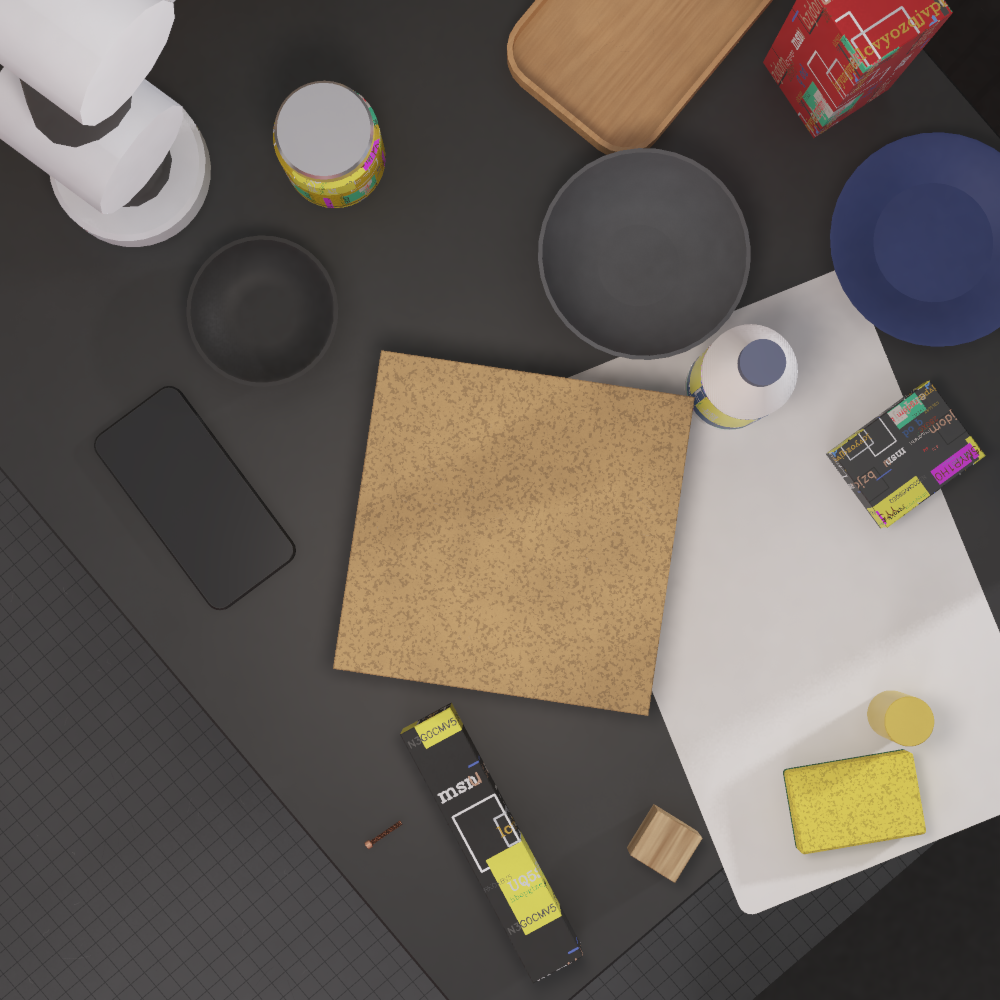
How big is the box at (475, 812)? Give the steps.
Actual size ~ 20.2 cm
Endpoints: (425, 717), (559, 968)
Apparent size = sqrt((559 - 425)**2 + (968 - 717)**2) = 285 px
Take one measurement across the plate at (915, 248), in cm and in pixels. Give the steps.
Actual size ~ 15.4 cm
Endpoints: (915, 135), (915, 343)
Apparent size = 343 - 135 = 208 px
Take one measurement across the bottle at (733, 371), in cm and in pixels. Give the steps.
Actual size ~ 6.1 cm
Endpoints: (709, 347), (773, 411)
Apparent size = sqrt((773 - 709)**2 + (411 - 347)**2) = 91 px
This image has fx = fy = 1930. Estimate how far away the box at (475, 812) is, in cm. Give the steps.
Distance = focal length * actual size / apparent size = 1930 * 20.2 / 285 = 136.8 cm
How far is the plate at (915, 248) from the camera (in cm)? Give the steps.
Distance = focal length * actual size / apparent size = 1930 * 15.4 / 208 = 142.9 cm
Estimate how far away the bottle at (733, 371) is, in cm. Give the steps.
Distance = focal length * actual size / apparent size = 1930 * 6.1 / 91 = 129.4 cm
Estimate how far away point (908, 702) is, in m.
1.366
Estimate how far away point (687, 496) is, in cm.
143.5
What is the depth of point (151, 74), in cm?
144.4
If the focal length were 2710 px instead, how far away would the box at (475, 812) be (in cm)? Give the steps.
Distance = focal length * actual size / apparent size = 2710 * 20.2 / 285 = 192.1 cm
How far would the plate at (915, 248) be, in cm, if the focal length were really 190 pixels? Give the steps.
Distance = focal length * actual size / apparent size = 190 * 15.4 / 208 = 14.1 cm
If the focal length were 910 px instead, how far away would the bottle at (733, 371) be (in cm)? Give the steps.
Distance = focal length * actual size / apparent size = 910 * 6.1 / 91 = 61.0 cm
